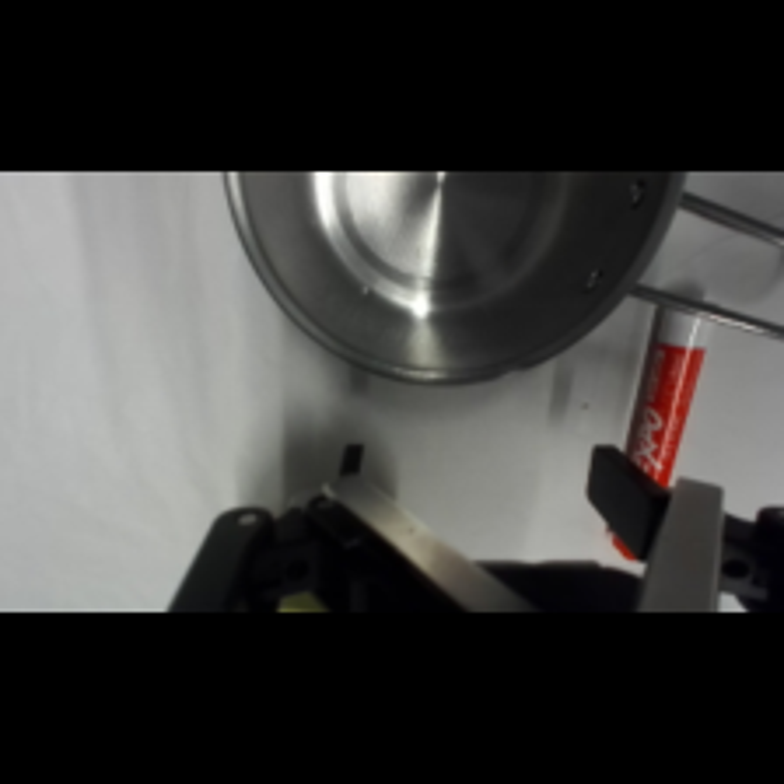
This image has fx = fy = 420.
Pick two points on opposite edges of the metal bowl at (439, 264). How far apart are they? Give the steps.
Real size ≈ 11.4 cm
Opposite edges: (260, 278), (638, 278)
Size in pixels = 638 - 260 = 378 px
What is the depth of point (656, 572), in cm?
7.7
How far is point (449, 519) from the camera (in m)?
0.218
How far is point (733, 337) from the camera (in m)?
0.182
